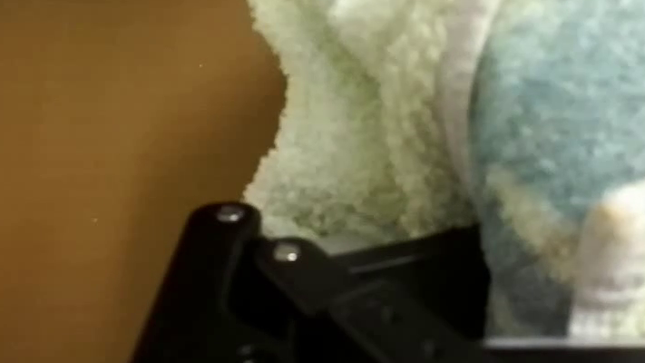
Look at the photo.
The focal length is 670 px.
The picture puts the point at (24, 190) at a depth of 46 cm.
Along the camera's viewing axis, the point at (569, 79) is 10 cm out.
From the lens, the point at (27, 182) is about 46 cm away.
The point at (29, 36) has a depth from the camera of 46 cm.
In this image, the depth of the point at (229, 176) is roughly 45 cm.
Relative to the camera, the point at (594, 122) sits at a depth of 10 cm.
